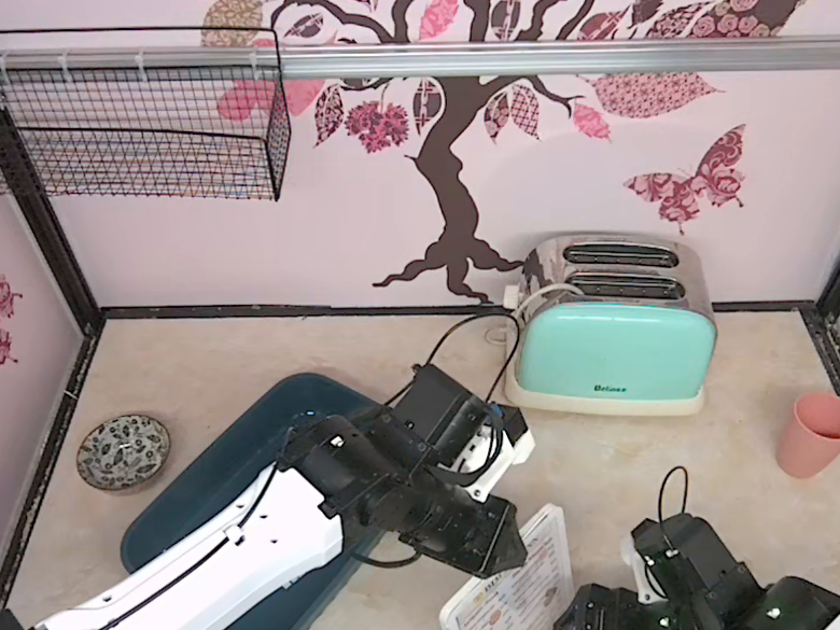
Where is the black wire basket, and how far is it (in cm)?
(88, 113), 96.3 cm
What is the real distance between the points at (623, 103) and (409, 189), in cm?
31.1
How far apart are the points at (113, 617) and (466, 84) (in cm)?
79.1
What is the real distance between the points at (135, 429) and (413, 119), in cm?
55.5
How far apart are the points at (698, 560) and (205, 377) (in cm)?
77.2
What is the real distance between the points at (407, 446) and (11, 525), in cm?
73.8
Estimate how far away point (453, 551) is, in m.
0.653
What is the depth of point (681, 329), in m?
1.001
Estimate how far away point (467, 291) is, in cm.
125.8
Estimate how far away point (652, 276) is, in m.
1.002
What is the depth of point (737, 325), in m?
1.233
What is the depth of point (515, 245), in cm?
120.4
